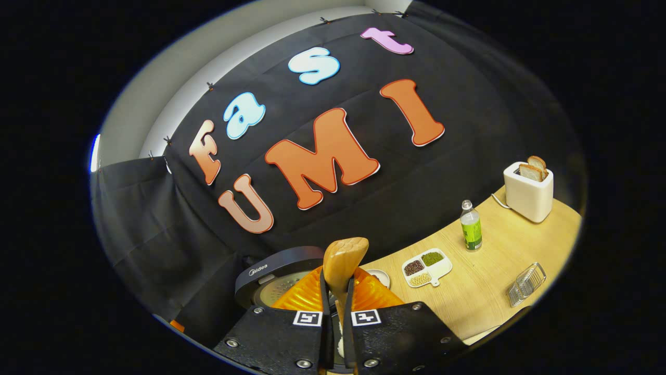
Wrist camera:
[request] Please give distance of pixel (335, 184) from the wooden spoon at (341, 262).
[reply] About 51.8 centimeters, straight-line.
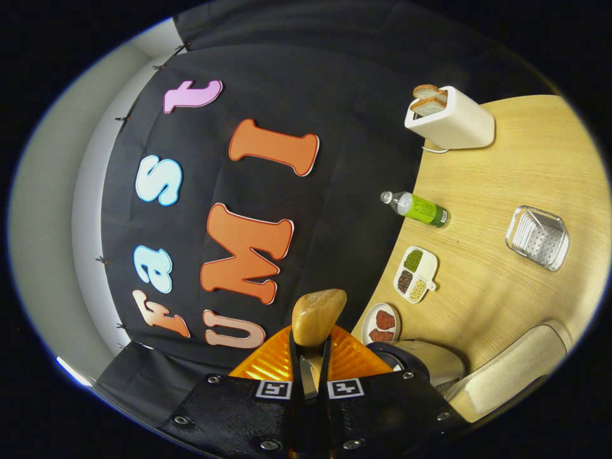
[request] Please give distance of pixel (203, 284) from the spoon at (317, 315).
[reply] About 74.9 centimeters, straight-line.
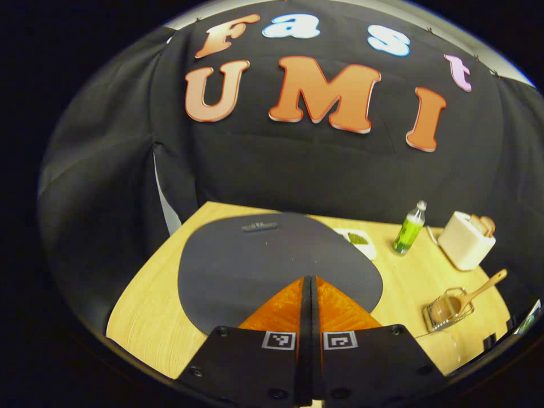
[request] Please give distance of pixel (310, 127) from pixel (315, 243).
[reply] About 50.1 centimeters, straight-line.
